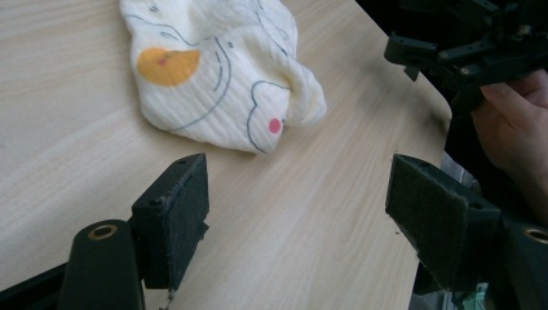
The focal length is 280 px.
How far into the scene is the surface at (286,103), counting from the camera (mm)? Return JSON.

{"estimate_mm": 169}

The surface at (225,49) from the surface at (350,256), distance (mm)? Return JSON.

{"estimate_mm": 158}

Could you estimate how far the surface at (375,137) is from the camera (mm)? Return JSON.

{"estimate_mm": 271}

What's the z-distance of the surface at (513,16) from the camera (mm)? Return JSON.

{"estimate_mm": 237}

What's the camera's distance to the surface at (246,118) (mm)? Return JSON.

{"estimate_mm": 158}

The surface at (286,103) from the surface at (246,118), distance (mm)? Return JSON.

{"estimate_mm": 28}

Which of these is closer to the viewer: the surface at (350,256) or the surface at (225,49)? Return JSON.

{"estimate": "surface at (225,49)"}

